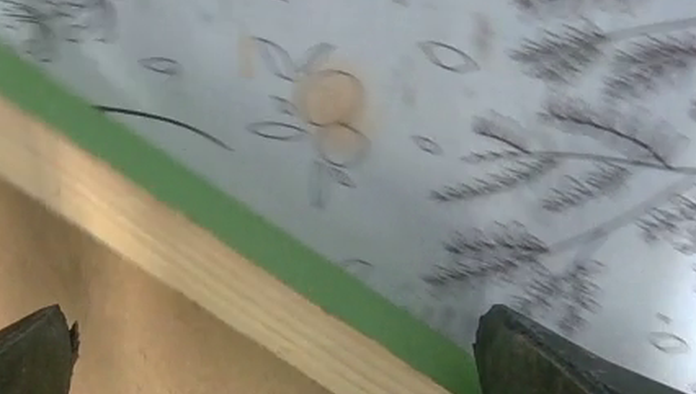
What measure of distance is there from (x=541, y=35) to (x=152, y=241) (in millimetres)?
87

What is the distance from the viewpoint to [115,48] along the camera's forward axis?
145 millimetres

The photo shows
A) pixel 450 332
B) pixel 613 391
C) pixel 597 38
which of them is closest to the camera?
pixel 613 391

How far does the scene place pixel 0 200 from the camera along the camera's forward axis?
159mm

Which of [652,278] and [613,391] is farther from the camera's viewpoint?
[652,278]

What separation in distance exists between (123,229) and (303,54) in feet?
0.17

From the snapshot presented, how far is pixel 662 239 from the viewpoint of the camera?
0.486ft

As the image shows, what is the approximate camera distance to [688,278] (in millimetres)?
150

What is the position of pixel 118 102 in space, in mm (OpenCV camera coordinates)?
(-50, -20, 149)

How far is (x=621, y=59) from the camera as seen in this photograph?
0.14 meters

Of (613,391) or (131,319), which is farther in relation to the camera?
(131,319)

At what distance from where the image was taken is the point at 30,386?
0.12 m

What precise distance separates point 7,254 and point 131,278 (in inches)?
1.26

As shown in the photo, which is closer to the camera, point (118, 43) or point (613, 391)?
point (613, 391)

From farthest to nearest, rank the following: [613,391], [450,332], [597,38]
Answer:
1. [450,332]
2. [597,38]
3. [613,391]

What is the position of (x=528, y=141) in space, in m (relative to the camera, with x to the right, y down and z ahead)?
(0.035, -0.011, 0.144)

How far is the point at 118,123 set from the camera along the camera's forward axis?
150 mm

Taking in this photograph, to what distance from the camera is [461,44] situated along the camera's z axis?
0.14 meters

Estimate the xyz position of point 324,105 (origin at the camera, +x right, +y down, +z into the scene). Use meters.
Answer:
(-0.005, -0.018, 0.145)

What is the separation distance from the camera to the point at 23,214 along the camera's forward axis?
0.16 m

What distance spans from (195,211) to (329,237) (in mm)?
30

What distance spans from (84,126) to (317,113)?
4.9cm
